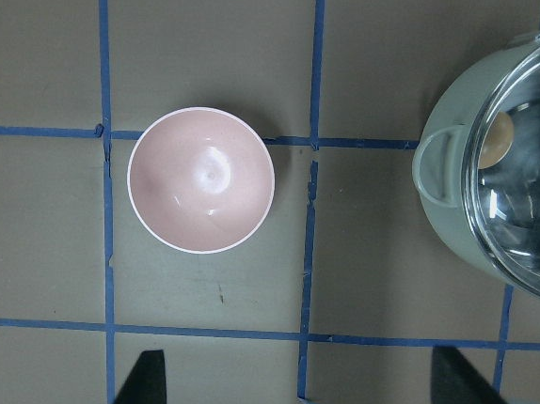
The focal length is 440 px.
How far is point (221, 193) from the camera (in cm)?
50.1
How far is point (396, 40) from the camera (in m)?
0.47
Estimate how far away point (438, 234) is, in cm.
46.4
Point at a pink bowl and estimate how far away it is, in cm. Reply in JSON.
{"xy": [200, 178], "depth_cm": 50.0}
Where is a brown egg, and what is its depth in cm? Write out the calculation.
Pixel: (498, 141)
Edges: (484, 169), (510, 116)
Size in the image = sqrt((510 - 484)^2 + (169 - 116)^2) = 59 px
True size ≈ 5.6 cm
Distance = focal length * true size / size in the image = 440 * 5.6 / 59 = 41.8 cm
